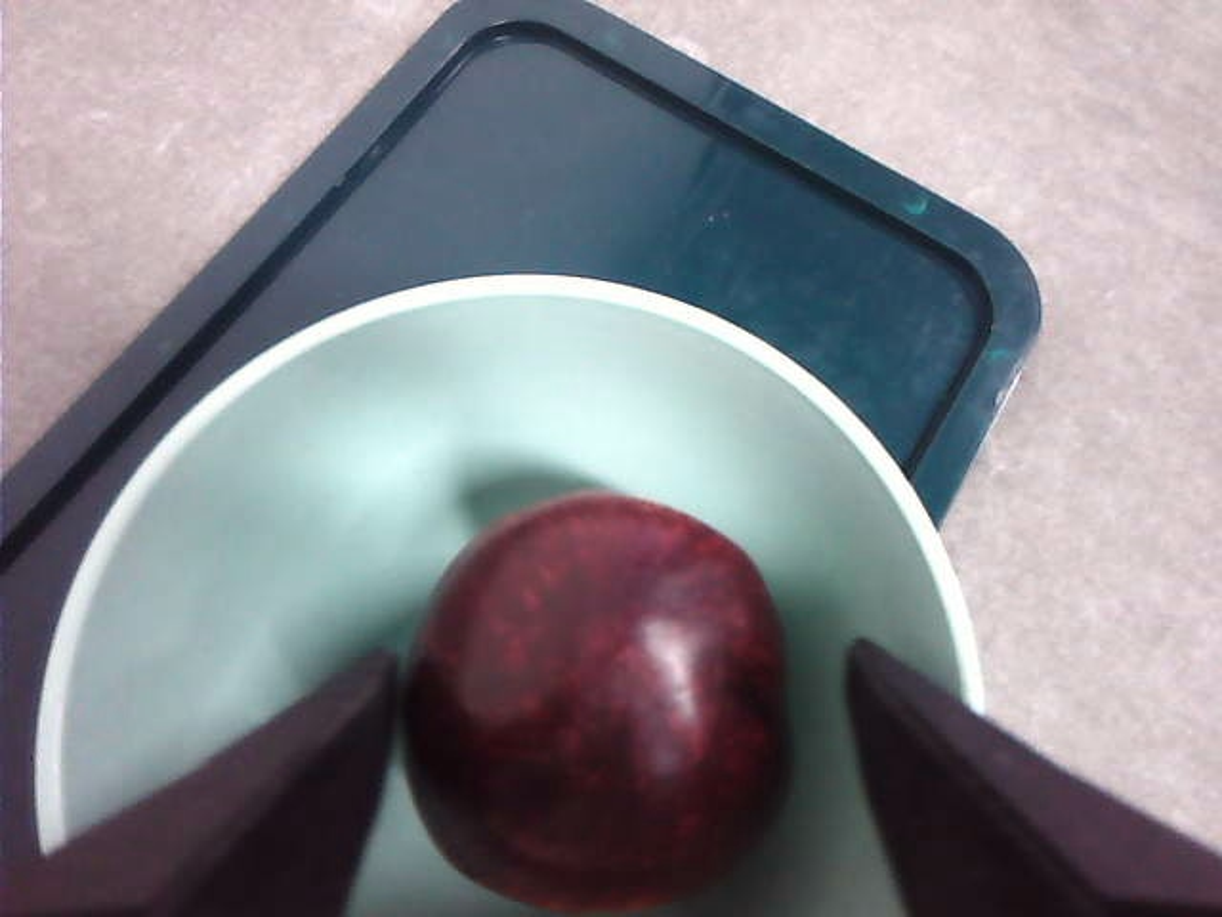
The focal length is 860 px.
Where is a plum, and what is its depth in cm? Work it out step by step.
Position in the image: (594, 715)
Opposite edges: (403, 709), (783, 695)
Apparent size = √((783 − 403)² + (709 − 695)²) = 380 px
Real size ≈ 5.1 cm
Depth = focal length × real size / apparent size = 860 × 5.1 / 380 = 11.5 cm
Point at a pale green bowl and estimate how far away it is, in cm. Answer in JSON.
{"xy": [251, 497], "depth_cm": 14.1}
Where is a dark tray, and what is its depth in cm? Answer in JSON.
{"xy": [571, 174], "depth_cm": 21.1}
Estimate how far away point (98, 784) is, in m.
0.11
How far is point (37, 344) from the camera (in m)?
0.19
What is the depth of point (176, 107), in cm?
21.3
